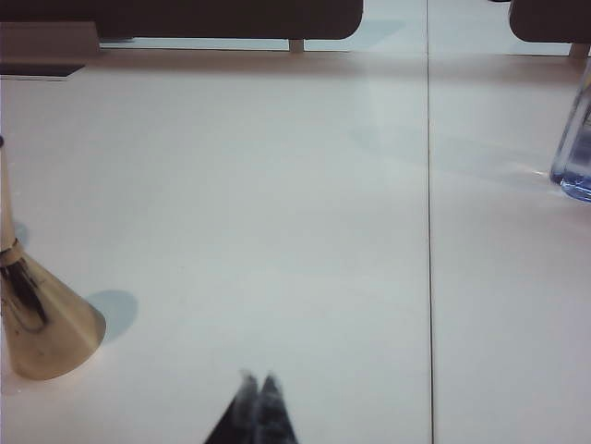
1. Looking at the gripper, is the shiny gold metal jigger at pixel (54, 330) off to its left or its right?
left
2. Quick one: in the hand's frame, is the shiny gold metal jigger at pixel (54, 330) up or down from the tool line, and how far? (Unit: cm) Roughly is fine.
9 down
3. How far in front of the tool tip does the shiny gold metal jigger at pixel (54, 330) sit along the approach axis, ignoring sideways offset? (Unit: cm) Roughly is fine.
10
